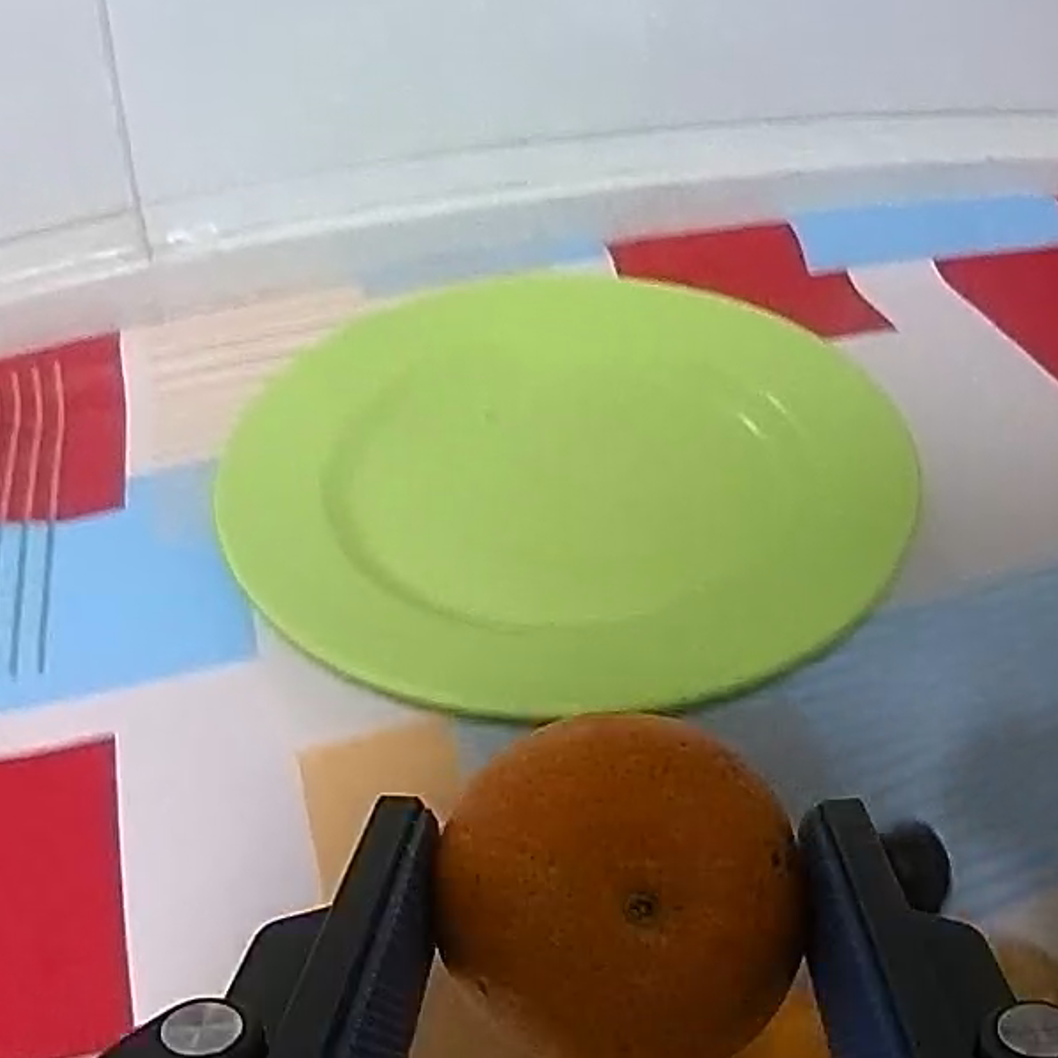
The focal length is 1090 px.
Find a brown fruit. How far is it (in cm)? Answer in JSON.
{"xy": [614, 869], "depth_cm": 10.2}
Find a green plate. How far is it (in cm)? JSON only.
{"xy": [526, 494], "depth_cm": 34.2}
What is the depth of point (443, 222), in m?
0.425
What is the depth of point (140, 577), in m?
0.316
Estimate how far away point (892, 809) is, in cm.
25.7
